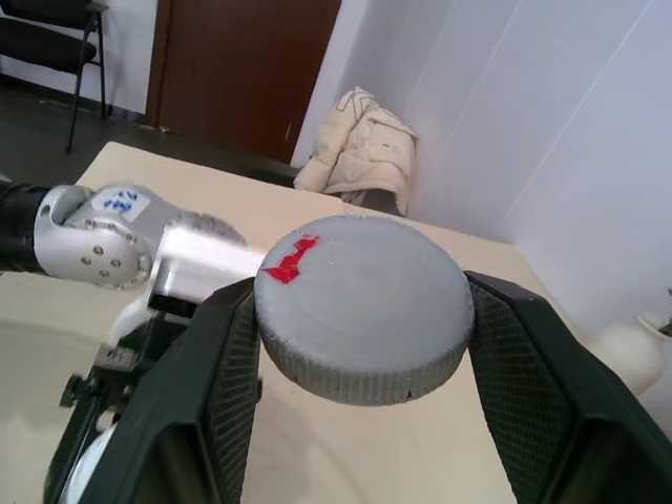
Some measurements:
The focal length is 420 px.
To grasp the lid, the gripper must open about 47 mm.
